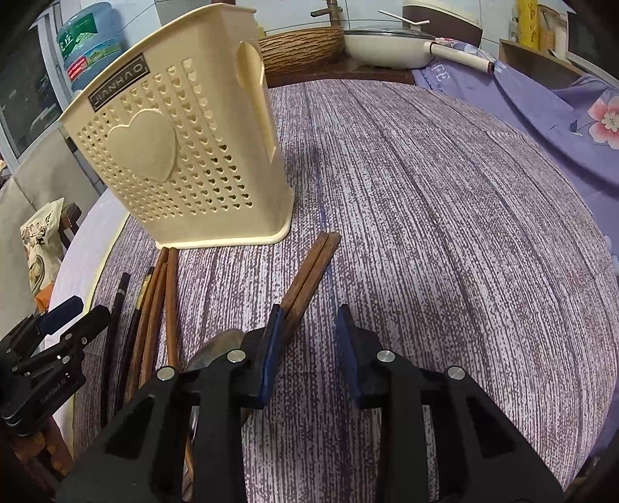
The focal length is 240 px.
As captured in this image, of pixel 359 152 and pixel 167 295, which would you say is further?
pixel 359 152

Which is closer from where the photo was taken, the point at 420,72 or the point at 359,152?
the point at 359,152

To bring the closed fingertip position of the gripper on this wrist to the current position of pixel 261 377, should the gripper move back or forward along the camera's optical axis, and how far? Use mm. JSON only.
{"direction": "back", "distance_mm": 58}

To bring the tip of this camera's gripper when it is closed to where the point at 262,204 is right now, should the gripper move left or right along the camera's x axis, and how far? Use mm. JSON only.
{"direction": "left", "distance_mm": 30}

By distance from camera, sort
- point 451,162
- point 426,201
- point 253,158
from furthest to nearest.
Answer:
point 451,162, point 426,201, point 253,158

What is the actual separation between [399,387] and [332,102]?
0.392 m

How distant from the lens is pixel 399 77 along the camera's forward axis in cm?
47.1

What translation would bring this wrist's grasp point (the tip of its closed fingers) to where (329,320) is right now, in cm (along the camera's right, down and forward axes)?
(1.0, 0.3, 0.0)

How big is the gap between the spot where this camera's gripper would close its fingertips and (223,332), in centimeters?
5.5

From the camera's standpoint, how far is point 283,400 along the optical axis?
10.5cm

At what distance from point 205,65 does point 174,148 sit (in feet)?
0.168

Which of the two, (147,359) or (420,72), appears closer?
(147,359)

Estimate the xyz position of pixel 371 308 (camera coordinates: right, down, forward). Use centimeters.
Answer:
(3.5, 3.3, 12.9)

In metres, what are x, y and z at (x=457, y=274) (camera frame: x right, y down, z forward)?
(0.094, 0.016, 0.130)

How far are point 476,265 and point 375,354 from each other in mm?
104

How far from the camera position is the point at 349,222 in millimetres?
171

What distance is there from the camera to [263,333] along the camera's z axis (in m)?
0.096

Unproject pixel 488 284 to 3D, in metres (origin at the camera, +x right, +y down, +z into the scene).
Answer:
(0.115, 0.023, 0.120)

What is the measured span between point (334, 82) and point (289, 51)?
0.830ft

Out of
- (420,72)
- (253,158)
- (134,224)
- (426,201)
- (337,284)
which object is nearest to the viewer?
(253,158)

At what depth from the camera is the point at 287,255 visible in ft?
0.531

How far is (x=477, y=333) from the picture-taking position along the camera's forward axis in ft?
0.344

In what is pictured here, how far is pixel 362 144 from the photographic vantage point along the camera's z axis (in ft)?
0.768

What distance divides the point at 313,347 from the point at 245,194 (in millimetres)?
97

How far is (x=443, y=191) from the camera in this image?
17.5cm

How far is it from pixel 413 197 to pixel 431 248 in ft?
0.168

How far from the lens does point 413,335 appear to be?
11.4cm
